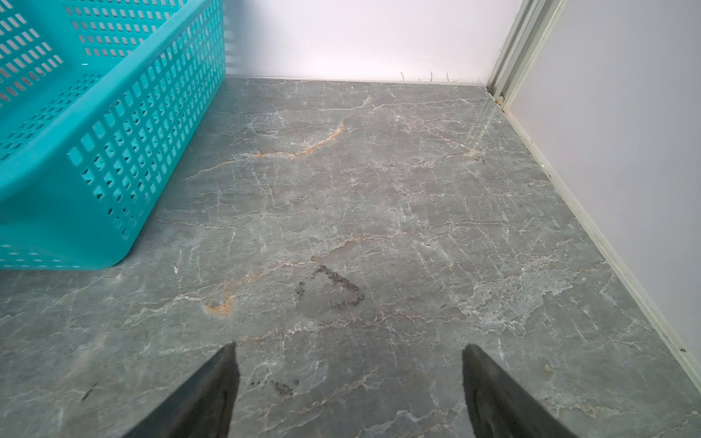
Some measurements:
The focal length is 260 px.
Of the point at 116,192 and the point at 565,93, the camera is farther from the point at 565,93.
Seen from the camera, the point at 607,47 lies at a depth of 10.6 inches.
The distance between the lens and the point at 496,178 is 10.6 inches.
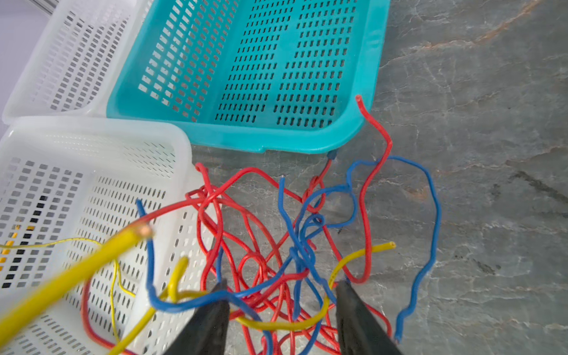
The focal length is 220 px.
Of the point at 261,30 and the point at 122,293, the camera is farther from the point at 261,30.
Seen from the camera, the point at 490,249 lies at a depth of 6.8 inches.
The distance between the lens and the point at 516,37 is 8.0 inches.
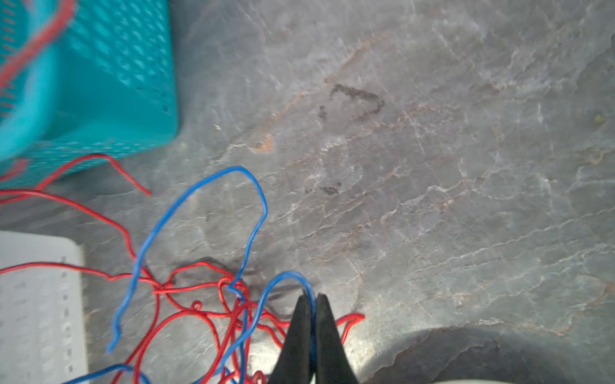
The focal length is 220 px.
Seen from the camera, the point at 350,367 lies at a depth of 2.4 inches.
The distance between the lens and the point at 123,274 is 7.9 inches.
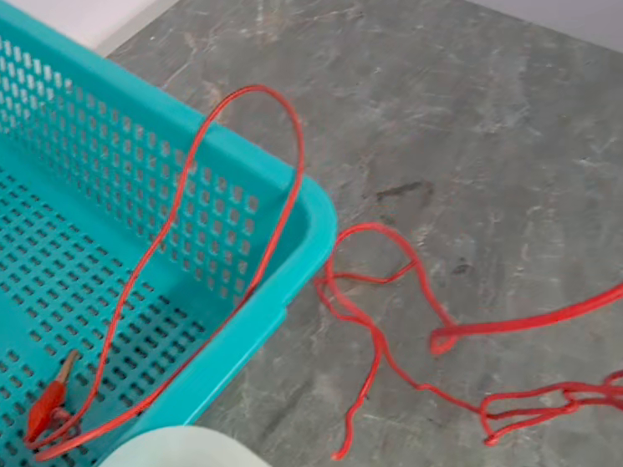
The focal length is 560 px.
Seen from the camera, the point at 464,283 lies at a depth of 15.1 inches.
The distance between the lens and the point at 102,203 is 14.9 inches.
